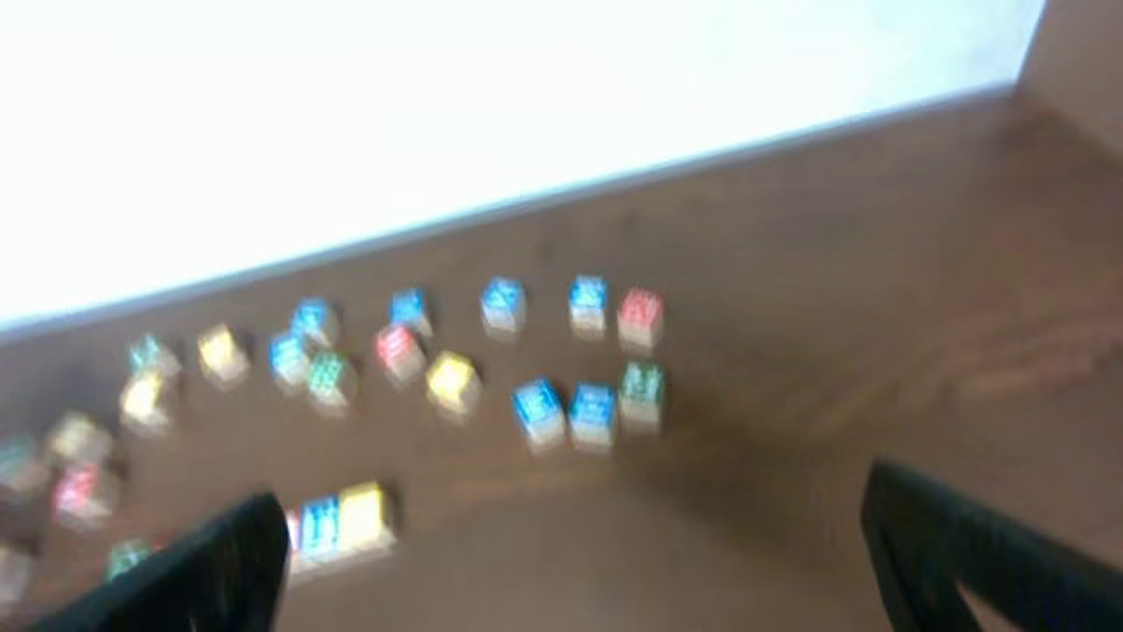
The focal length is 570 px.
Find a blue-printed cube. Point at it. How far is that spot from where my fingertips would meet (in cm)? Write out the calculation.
Where the fingertips would meet: at (554, 522), depth ~ 9.5 cm
Blue-printed cube: at (539, 411), depth ~ 43.4 cm
Ahead = object depth - fingertip depth = 43.4 - 9.5 = 33.9 cm
Right of the fingertips ~ -1.2 cm
Down from the fingertips ~ 4.0 cm
Distance = sqrt(ahead**2 + right**2 + down**2) = sqrt(33.9**2 + (-1.2)**2 + 4.0**2) = 34.2 cm
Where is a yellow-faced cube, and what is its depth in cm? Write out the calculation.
Position in the image: (453, 385)
Edges: (429, 370), (476, 394)
Size in pixels = sqrt((476 - 429)**2 + (394 - 370)**2) = 53 px
Actual size ~ 4.4 cm
Distance = focal length * actual size / size in pixels = 570 * 4.4 / 53 = 47.3 cm
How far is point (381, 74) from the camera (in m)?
0.533
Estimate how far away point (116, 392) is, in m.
0.577
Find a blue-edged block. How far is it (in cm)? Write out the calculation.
Position in the image: (321, 509)
Edges: (320, 499), (320, 557)
Size in pixels = 557 - 499 = 58 px
Actual size ~ 4.0 cm
Distance = focal length * actual size / size in pixels = 570 * 4.0 / 58 = 39.3 cm
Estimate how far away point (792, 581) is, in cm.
35.3
